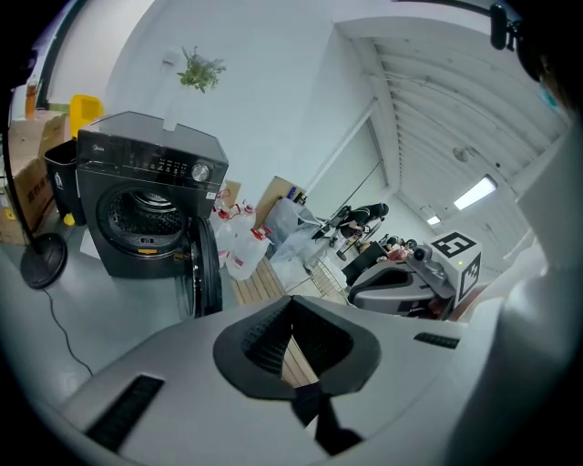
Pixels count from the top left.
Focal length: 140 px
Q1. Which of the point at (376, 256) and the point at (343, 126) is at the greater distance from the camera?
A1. The point at (376, 256) is the farther one.

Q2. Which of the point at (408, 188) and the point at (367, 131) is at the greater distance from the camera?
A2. The point at (408, 188) is the farther one.

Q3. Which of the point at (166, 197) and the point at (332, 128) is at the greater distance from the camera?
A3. The point at (332, 128) is the farther one.

